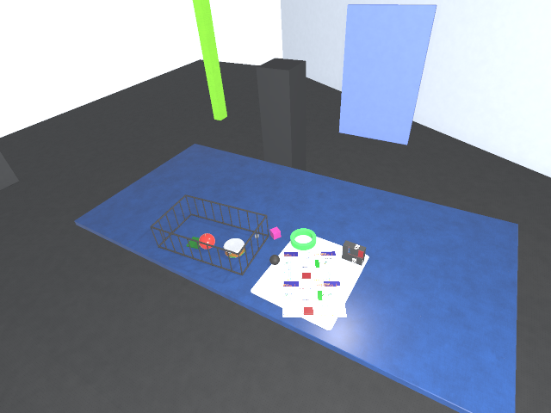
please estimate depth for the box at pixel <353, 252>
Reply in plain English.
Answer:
As far as I can tell, the box at pixel <353, 252> is 1.22 meters from the camera.
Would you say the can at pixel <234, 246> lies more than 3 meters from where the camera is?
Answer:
No.
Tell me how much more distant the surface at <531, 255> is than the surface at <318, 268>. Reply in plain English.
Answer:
The distance from the camera to the surface at <531, 255> exceeds that to the surface at <318, 268> by 0.83 meters.
